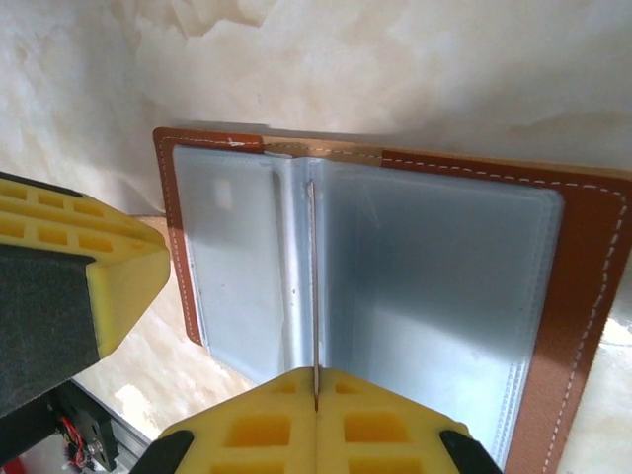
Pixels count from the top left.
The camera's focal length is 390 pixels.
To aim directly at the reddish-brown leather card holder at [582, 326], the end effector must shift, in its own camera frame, up.
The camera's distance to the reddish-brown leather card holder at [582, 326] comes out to 9.0 centimeters.
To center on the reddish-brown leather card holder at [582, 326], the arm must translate right.
